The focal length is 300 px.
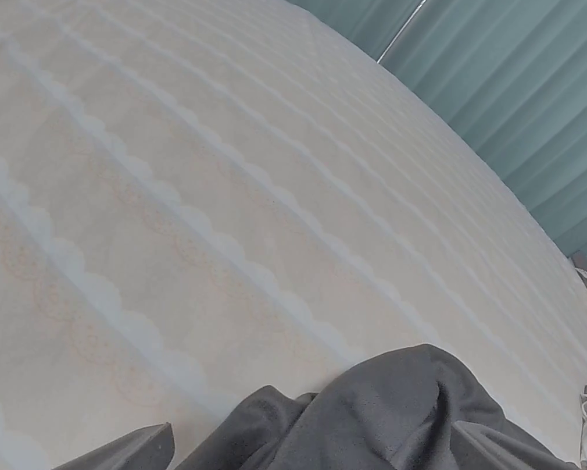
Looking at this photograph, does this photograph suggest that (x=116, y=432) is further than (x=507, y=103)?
No

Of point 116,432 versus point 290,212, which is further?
point 290,212

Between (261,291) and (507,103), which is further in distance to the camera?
(507,103)

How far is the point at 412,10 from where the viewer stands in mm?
1079

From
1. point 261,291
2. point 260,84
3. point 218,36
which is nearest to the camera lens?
point 261,291

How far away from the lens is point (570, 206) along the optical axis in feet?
3.567

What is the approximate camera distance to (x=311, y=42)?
0.682m

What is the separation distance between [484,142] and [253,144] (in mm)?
1314

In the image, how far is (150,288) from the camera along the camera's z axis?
150 mm

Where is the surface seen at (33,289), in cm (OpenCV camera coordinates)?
(-12.7, 2.2, 11.9)

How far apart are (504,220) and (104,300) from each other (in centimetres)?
74.8

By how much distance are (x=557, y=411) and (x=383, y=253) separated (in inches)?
13.40

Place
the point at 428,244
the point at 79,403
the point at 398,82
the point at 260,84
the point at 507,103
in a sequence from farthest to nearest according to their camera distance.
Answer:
the point at 507,103
the point at 398,82
the point at 260,84
the point at 428,244
the point at 79,403

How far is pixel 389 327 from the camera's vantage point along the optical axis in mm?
215

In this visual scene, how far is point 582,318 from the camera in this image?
58.5 cm

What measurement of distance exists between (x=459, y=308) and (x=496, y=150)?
4.085ft

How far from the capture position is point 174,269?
164mm

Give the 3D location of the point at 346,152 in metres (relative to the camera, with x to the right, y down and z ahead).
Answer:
(0.062, -0.100, 0.358)

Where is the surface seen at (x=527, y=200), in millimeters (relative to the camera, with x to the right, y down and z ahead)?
(1083, -197, 1190)

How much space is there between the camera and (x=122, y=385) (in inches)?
4.52

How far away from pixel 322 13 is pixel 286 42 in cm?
95.6

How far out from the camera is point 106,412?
0.343 ft

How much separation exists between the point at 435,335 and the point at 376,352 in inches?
3.10
